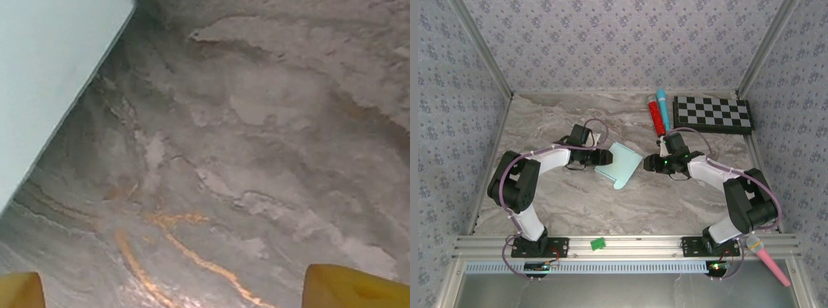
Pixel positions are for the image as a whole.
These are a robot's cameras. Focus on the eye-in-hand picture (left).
(1) From where this photo was taken, how far away is pixel [66, 257] in centimetres? Use a full sentence.
Solution: The camera is separated from pixel [66, 257] by 17.3 cm.
(2) Where along the depth axis is pixel [282, 91], counting from the camera in centimetres? Use a full sentence.
Solution: The range from the camera to pixel [282, 91] is 13.4 cm.
(3) Find the distance between pixel [376, 53] and the camera. Use centimetres. Use a full sentence.
Solution: The camera depth at pixel [376, 53] is 12.3 cm.
(4) As seen in the photo, which lies farther from the camera: pixel [327, 301] or pixel [121, 278]? Use a full sentence.
Solution: Comparing pixel [121, 278] and pixel [327, 301], the more distant object is pixel [121, 278].
